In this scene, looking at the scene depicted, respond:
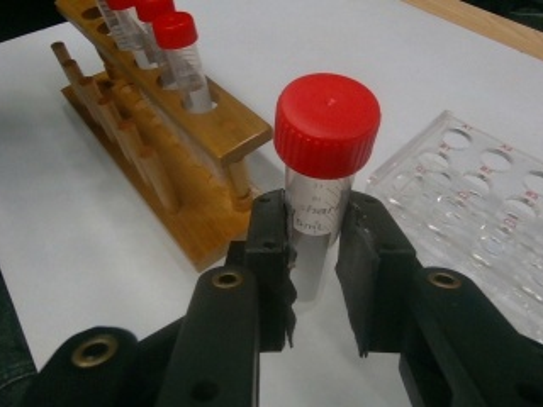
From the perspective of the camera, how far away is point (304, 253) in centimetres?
9.3

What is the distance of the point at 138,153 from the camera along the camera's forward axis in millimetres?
231

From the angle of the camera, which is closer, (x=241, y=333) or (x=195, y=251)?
(x=241, y=333)

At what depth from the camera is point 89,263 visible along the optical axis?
25.0 cm

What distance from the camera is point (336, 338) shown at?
0.213 meters

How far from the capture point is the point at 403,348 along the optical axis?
0.077 metres

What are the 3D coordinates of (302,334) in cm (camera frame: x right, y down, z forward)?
(1.8, 7.7, 21.5)

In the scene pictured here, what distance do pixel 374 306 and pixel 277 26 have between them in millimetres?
427

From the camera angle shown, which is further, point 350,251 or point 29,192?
point 29,192

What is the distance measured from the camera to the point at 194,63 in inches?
7.64

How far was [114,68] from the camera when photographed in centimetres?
34.0

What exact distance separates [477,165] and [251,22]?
0.342 m

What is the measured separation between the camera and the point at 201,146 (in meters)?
0.200

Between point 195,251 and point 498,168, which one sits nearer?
point 498,168

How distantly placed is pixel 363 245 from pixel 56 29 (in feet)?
1.696

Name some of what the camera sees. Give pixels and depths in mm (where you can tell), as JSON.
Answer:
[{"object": "clear plastic rack", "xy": [513, 211]}, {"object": "wooden rack", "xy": [173, 160], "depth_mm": 285}, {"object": "red cap", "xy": [326, 122], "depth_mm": 58}]

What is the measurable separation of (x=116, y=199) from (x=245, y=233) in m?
0.113

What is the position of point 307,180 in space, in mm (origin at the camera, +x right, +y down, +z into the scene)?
(7, -4, 69)
